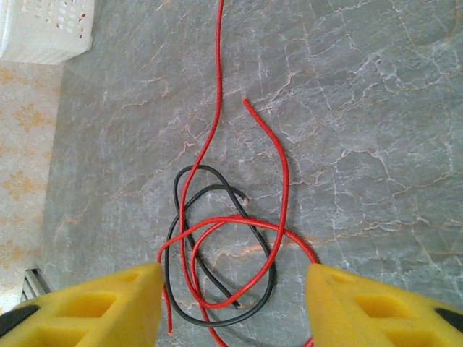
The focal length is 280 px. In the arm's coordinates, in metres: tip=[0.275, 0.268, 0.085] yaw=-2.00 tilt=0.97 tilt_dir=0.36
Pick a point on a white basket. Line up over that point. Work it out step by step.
White basket: pixel (42, 32)
Spot straight below the gripper: (332, 258)
Gap right in the picture ≈ -0.353 m
Gap up in the picture ≈ 0.266 m
Picture right, in the arm's axes = (cos(yaw), sin(yaw)) = (cos(-2.00), sin(-2.00)) = (-0.416, -0.909)
Picture up, in the arm's axes = (-sin(yaw), cos(yaw)) = (0.909, -0.416)
Move = gap right × picture right + gap up × picture up = -0.353 × (-0.416, -0.909) + 0.266 × (0.909, -0.416) = (0.389, 0.210) m
Target = tip + move = (0.275, 0.268) + (0.389, 0.210) = (0.664, 0.478) m
Distance to move = √(0.389² + 0.210²) = 0.442 m
Lined up to begin with (within 0.02 m)? 0.442 ≥ 0.02, so no
